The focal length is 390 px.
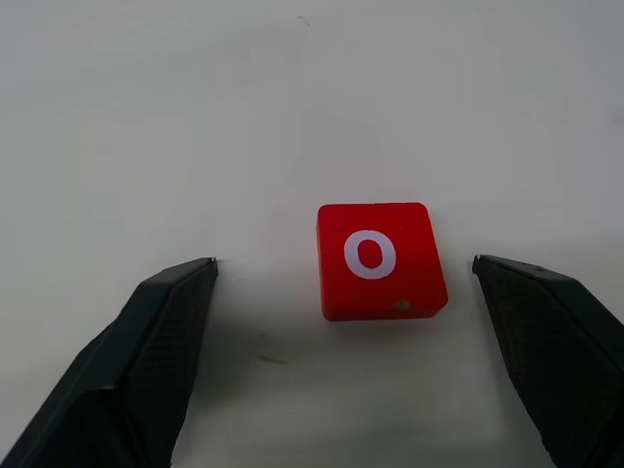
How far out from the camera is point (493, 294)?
0.300ft

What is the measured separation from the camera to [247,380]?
0.096 metres

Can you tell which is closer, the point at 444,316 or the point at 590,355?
the point at 590,355

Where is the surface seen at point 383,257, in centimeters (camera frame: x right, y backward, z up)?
(2.0, -10.0, -0.6)

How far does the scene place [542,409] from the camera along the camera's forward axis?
72mm

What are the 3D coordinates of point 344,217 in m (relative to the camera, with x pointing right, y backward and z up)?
(0.010, -0.105, 0.004)

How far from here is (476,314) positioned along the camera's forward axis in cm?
10.8

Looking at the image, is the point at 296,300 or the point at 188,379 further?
the point at 296,300

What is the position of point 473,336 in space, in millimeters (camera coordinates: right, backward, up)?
(45, -104, -28)

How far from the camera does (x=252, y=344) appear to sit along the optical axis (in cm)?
10.1

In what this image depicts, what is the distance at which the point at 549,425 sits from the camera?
0.230 feet

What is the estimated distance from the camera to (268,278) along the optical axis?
11.1 cm

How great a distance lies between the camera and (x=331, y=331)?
10.5cm

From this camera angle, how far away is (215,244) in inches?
4.54

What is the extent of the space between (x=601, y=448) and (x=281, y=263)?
0.080m

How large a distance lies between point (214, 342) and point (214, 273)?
0.018m

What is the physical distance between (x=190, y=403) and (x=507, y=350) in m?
0.074
